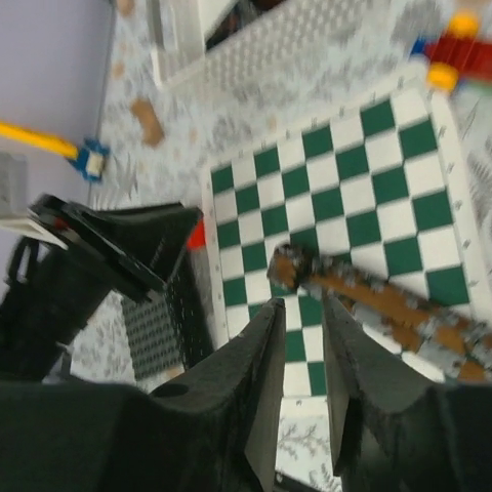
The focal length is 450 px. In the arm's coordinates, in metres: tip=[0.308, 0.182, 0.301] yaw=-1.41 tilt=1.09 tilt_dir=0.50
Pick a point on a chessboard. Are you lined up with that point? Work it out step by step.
Chessboard: at (347, 187)
Where the gripper would land if lowered vertically: (489, 302)
Error right in the picture ≈ -0.137 m
Error up in the picture ≈ 0.126 m
Picture right, in the arm's axes = (cos(yaw), sin(yaw)) = (cos(-1.41), sin(-1.41)) = (0.160, -0.987)
Picture up, in the arm's axes = (-sin(yaw), cos(yaw)) = (0.987, 0.160)
Move = error right × picture right + error up × picture up = -0.137 × (0.160, -0.987) + 0.126 × (0.987, 0.160) = (0.102, 0.155) m
Goal = tip + move = (0.308, 0.182) + (0.102, 0.155) = (0.410, 0.337) m
Length of the move = √(0.102² + 0.155²) = 0.186 m
Lined up (within 0.02 m)? 0.186 ≥ 0.02, so no
